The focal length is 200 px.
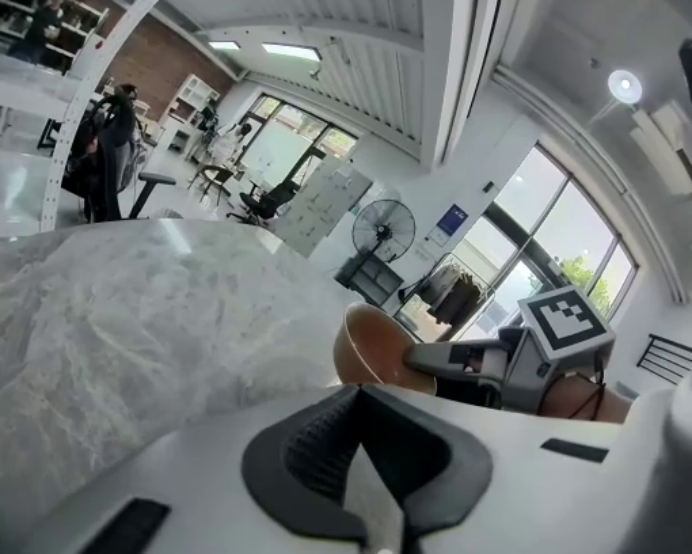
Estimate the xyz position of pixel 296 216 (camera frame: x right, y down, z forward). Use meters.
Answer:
(-0.798, -0.974, 3.216)

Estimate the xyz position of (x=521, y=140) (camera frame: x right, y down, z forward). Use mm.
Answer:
(3050, -2470, 2549)

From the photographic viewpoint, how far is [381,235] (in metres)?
2.426

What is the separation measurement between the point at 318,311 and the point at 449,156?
3525 millimetres

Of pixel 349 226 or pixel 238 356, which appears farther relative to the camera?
pixel 349 226

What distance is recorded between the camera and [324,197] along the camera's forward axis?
307.0 centimetres

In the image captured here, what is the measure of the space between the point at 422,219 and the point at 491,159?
165.1cm

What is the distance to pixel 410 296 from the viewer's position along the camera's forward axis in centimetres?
319.9

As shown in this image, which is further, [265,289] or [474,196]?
[474,196]

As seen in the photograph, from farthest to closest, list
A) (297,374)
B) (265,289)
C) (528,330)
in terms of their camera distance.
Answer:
(265,289), (297,374), (528,330)

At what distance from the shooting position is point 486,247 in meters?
3.035

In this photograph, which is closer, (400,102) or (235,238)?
(235,238)

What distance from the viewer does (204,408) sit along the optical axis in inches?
4.38

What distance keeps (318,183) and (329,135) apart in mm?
1673

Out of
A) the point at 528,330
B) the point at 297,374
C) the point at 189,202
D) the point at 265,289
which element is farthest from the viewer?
the point at 189,202

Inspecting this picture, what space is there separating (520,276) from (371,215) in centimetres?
280.4

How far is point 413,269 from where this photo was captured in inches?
124.47

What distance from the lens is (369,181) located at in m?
2.904

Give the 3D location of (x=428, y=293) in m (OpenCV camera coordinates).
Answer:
(1.286, 0.262, 3.063)

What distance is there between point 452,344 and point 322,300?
265 mm

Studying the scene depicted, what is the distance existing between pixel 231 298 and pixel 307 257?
9.788 ft

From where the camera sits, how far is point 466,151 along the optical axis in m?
2.841

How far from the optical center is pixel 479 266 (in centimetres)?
307.8
